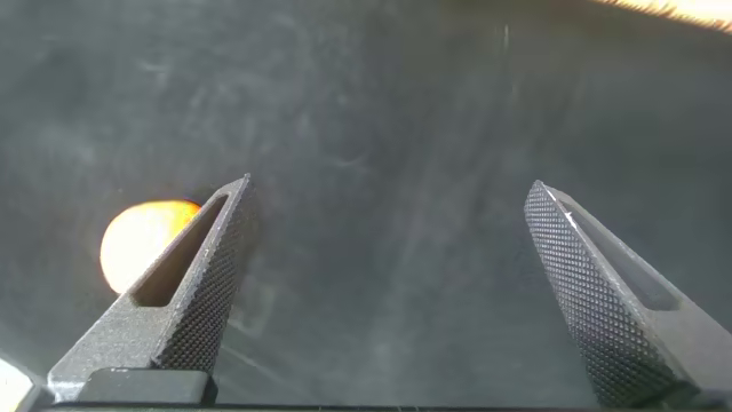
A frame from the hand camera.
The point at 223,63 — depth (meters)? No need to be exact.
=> 0.30 meters
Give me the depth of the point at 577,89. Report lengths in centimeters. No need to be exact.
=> 23 centimeters
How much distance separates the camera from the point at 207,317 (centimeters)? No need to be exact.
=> 9 centimeters
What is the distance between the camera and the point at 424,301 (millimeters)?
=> 266 millimeters
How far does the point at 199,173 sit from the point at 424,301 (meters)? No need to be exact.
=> 0.21 meters
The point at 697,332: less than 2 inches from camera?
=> No
